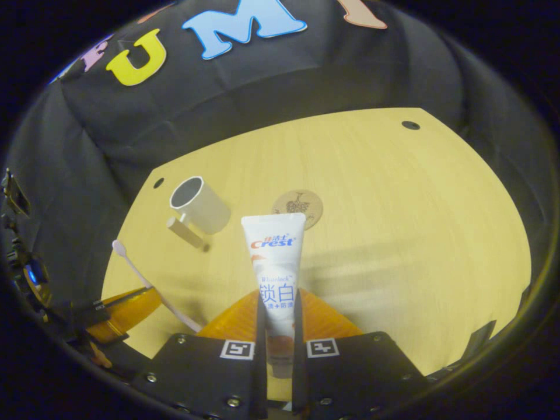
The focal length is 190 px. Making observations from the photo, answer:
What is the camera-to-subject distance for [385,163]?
0.342 metres

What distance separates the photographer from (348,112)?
0.522m

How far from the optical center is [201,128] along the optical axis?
0.644 metres

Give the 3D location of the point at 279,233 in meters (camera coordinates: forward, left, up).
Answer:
(0.112, 0.000, -0.016)

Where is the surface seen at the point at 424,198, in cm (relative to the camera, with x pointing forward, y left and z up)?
(26.4, -25.8, 2.7)

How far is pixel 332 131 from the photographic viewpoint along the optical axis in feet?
1.559

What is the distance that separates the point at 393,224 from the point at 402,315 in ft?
0.516

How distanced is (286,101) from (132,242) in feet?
2.337

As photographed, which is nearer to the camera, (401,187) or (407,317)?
(407,317)

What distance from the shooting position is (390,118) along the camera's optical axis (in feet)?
1.449

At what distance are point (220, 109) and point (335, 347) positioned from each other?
0.754m

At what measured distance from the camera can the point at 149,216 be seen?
489 mm

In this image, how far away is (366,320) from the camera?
184mm

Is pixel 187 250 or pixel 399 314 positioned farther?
pixel 187 250

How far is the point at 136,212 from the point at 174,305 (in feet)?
1.534

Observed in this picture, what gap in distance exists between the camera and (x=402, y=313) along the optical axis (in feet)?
0.559

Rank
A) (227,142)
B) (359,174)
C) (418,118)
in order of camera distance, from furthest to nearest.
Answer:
(227,142), (418,118), (359,174)

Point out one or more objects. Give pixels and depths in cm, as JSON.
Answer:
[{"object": "toothpaste", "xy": [275, 262], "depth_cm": 11.3}]
